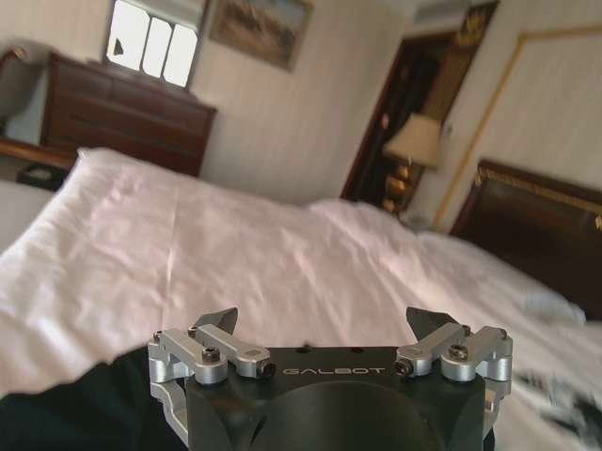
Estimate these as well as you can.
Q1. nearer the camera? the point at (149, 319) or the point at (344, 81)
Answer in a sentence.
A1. Of the point at (149, 319) and the point at (344, 81), the one in front from the camera's view is the point at (149, 319).

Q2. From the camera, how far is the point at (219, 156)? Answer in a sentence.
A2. The estimated depth of the point at (219, 156) from the camera is 11.5 feet.

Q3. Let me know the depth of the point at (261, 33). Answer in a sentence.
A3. In camera coordinates, the point at (261, 33) has a depth of 10.5 feet.

